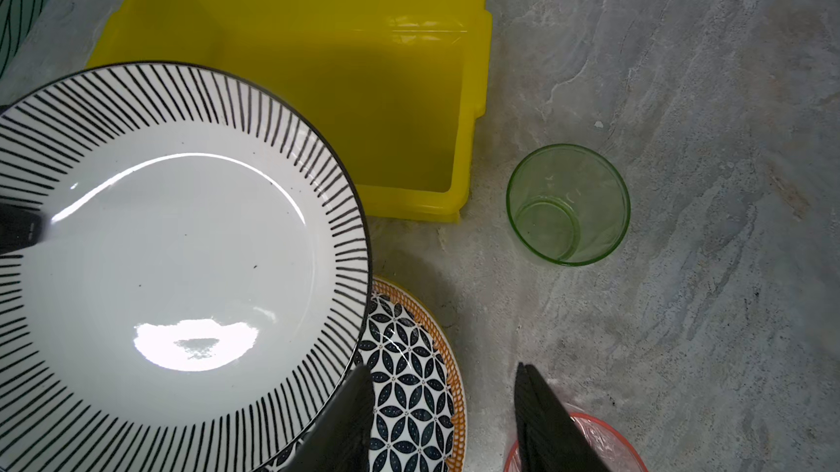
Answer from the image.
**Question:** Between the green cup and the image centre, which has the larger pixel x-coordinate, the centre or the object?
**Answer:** the object

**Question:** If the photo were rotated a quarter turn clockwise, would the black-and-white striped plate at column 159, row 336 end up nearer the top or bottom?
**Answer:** top

